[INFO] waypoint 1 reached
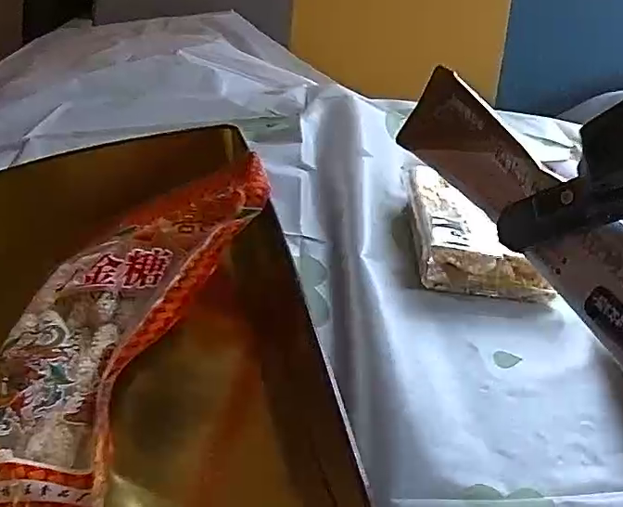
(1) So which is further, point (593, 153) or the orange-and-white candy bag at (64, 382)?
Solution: The orange-and-white candy bag at (64, 382)
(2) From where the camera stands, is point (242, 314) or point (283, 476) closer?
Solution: Point (283, 476)
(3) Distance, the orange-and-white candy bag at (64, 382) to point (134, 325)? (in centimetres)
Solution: About 3.5 centimeters
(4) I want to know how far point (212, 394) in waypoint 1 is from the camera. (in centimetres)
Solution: About 22.2 centimeters
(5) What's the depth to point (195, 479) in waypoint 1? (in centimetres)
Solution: About 19.1 centimeters
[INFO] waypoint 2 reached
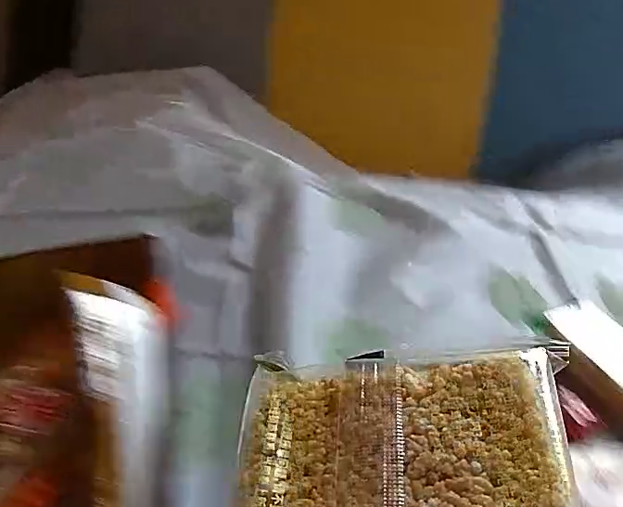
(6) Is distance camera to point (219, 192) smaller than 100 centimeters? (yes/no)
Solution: Yes
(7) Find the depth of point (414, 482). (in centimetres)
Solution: About 9.9 centimeters
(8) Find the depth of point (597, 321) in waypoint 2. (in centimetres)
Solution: About 31.3 centimeters
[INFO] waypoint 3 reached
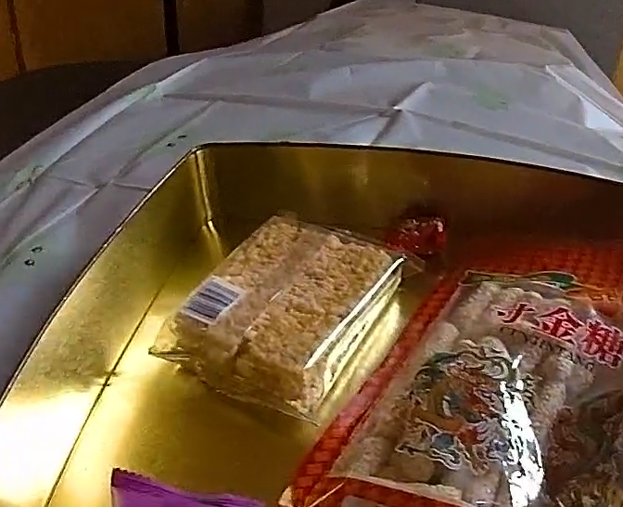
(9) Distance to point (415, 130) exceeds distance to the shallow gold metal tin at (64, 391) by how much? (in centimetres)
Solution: About 21.2 centimeters
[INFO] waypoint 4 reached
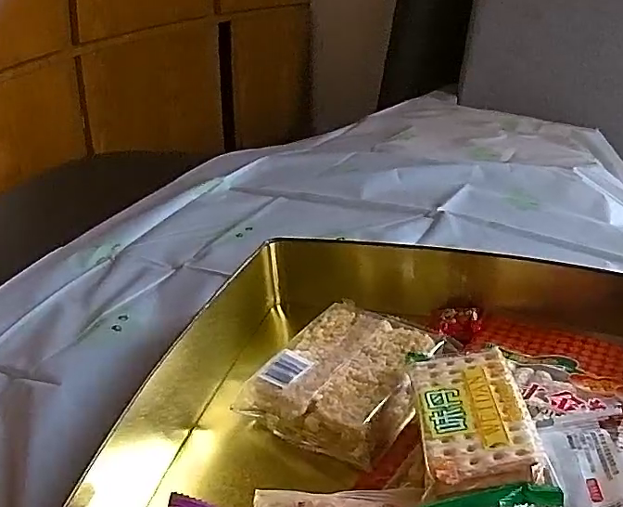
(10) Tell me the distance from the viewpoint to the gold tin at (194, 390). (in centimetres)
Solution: About 29.6 centimeters
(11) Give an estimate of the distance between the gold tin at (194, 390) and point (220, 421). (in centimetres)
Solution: About 2.2 centimeters
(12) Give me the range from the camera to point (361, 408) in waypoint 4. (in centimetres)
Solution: About 26.4 centimeters
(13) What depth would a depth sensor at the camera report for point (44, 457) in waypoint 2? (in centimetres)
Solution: About 19.8 centimeters
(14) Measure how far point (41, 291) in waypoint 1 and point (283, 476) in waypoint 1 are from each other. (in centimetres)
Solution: About 15.0 centimeters
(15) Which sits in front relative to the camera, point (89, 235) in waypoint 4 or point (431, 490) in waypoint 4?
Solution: Point (431, 490) in waypoint 4
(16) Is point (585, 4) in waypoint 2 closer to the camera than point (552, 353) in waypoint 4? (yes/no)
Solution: No
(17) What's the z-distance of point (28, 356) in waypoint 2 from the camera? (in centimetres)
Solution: About 26.4 centimeters
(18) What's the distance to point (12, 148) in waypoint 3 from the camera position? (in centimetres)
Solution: About 49.2 centimeters
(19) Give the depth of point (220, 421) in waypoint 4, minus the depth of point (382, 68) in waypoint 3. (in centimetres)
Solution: -23.9 centimeters
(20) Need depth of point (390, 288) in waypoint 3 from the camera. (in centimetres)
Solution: About 26.2 centimeters
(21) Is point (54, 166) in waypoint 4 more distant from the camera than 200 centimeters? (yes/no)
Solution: No
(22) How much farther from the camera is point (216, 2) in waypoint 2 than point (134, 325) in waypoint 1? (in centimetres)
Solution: 69.5 centimeters
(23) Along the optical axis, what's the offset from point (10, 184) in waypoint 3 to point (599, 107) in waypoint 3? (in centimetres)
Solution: About 9.2 centimeters
